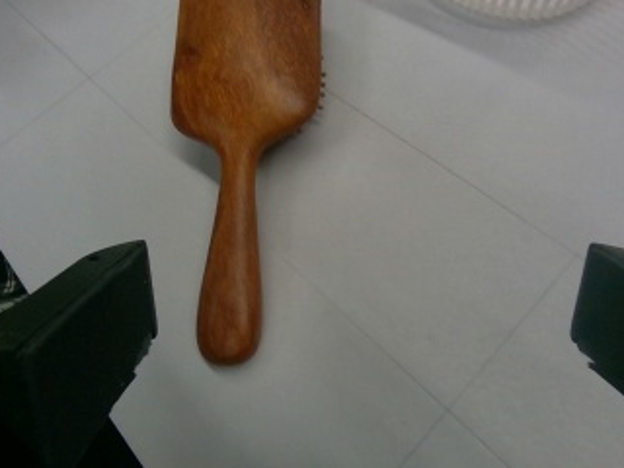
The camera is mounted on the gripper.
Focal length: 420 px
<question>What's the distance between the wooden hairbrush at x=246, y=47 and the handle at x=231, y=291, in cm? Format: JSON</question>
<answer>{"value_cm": 12.4}</answer>
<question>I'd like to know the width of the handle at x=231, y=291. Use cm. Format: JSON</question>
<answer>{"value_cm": 2.3}</answer>
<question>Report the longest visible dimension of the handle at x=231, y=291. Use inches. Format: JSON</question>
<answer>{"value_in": 3.8}</answer>
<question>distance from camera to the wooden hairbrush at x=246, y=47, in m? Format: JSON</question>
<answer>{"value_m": 0.217}</answer>
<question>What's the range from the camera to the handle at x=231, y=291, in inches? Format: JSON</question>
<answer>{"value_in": 7.5}</answer>
